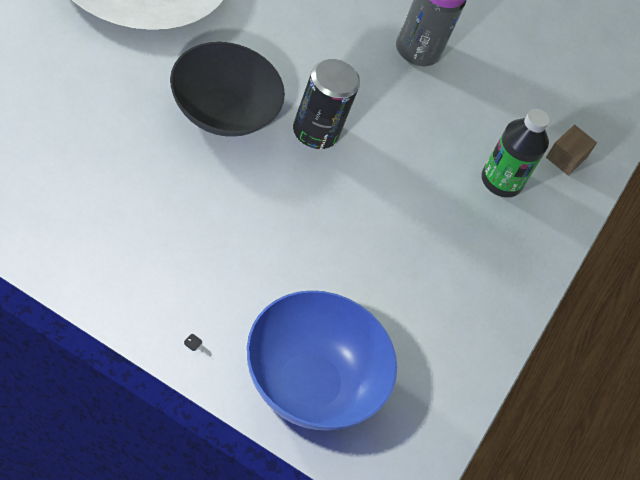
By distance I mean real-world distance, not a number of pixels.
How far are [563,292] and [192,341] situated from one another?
0.517 metres

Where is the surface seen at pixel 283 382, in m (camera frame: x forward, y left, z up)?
(1.677, 0.044, -0.173)

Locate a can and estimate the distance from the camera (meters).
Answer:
[326, 103], 1.806 meters

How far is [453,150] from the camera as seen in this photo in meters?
1.948

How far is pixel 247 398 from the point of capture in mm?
1658

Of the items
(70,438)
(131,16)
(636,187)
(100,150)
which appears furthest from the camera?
(636,187)

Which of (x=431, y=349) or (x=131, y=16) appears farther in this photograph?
(x=131, y=16)

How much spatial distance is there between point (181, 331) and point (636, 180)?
5.781 feet

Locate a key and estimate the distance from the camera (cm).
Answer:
[196, 344], 167.8 cm

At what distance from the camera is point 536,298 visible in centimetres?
184.0

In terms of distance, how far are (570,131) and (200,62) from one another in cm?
53.5

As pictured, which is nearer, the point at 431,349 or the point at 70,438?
the point at 70,438

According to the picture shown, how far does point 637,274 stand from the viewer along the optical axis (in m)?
3.030

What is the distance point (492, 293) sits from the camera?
1.828 metres

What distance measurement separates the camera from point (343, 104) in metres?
1.811

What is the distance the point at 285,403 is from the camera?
1659 millimetres

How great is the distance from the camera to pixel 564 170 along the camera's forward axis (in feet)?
6.467

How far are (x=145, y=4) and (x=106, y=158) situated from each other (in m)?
0.278

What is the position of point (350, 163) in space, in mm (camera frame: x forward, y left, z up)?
(1892, -42, 105)
